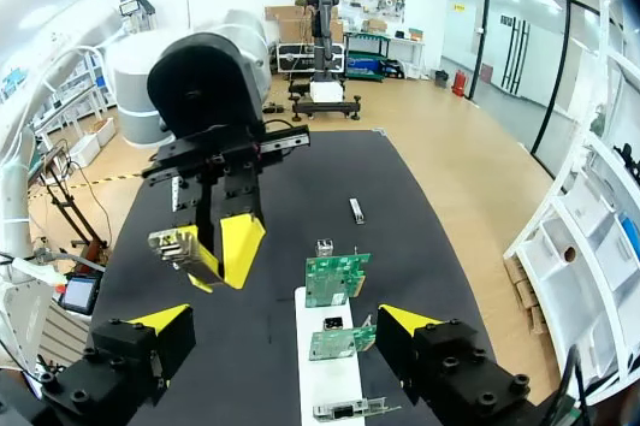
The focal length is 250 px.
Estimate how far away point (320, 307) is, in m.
0.36
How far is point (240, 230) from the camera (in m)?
0.14
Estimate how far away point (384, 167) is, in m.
0.59
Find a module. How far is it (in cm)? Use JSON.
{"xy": [332, 277], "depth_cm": 27.5}
